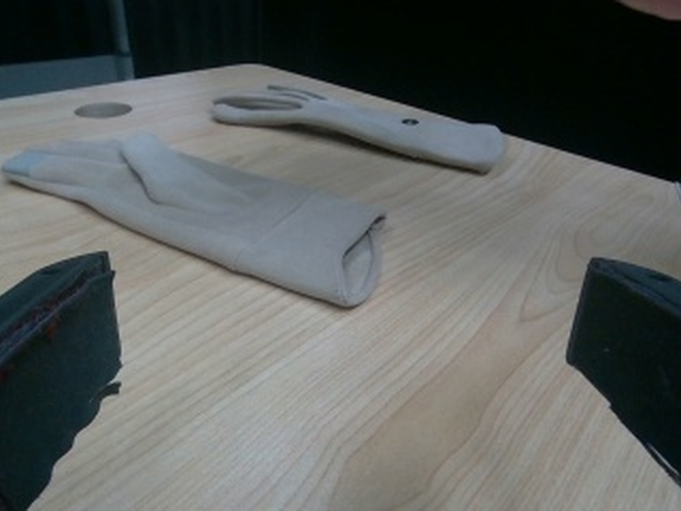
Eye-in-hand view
For this image, determine the depth of pixel (196, 294). 20.4 centimeters
Please tell me the depth of pixel (454, 301) as seen from the camera. 22.0 centimeters
farther from camera: pixel (522, 333) than pixel (277, 394)? Yes or no? yes
Tell me how far into the scene pixel (162, 171) sits, measured from the camera. 28.8 centimeters
I want to know how far pixel (418, 190) is from the camera. 31.7 centimeters
Give the depth of pixel (509, 311) relative to the camera. 21.7 centimeters
